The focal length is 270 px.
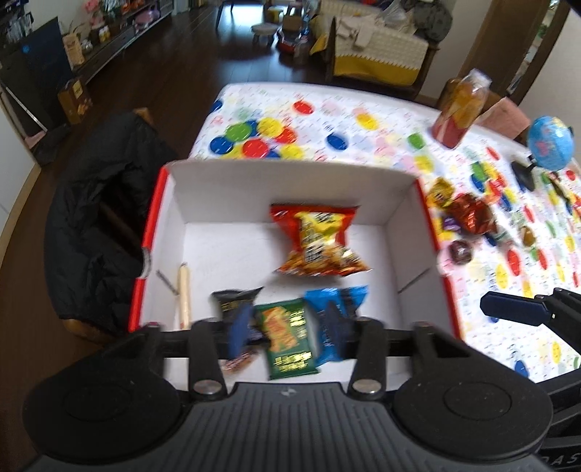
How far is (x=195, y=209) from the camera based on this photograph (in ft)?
1.039

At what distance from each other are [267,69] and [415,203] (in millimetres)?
2138

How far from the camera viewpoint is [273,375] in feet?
0.845

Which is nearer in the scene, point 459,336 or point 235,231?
point 459,336

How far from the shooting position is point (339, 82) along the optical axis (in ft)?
5.936

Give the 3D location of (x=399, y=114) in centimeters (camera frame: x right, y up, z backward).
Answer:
(24.8, 28.1, -51.8)

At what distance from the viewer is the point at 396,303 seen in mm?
316

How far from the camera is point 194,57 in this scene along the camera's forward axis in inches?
76.88

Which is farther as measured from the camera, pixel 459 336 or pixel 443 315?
pixel 443 315

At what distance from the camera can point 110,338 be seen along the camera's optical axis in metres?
0.330

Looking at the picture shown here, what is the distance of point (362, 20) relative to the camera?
1.376m

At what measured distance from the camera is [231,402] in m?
0.053

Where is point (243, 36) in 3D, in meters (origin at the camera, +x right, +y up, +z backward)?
(-0.469, 2.205, -2.275)

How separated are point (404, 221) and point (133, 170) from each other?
1.467ft

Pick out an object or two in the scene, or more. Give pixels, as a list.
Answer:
- box (174, 203)

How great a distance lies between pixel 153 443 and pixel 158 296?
21.2cm

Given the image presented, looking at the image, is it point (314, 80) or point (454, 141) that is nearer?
point (454, 141)

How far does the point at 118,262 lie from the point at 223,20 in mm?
3687
